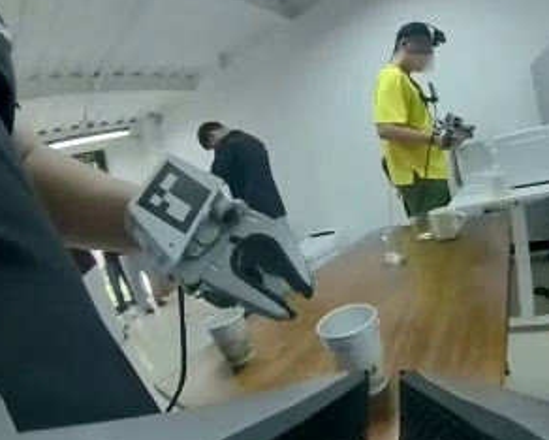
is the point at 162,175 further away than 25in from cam No
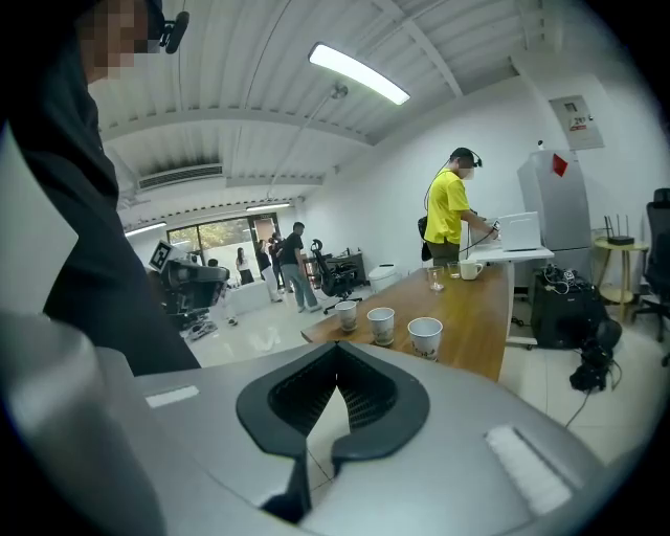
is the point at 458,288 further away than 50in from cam No
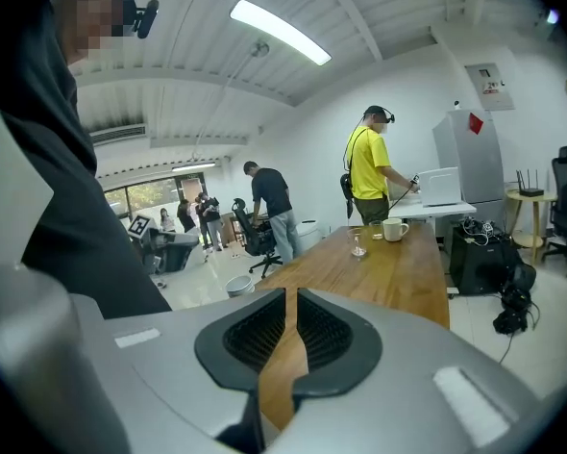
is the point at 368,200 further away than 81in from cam No
